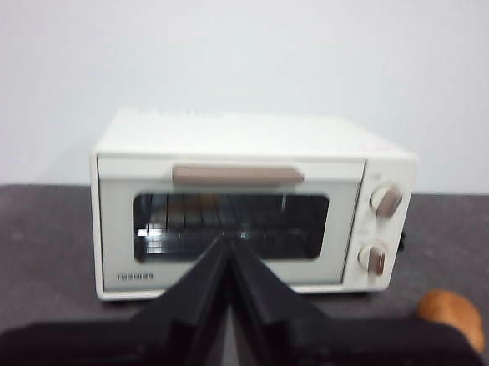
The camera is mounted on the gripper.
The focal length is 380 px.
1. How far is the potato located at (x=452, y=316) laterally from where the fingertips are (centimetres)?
Right: 23.7cm
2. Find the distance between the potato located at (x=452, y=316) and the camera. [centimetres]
40.4cm
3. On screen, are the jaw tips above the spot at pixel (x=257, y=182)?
No
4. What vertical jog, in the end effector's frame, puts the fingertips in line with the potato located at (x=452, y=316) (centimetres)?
Down: 21.6cm
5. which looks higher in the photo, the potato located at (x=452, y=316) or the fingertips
The fingertips
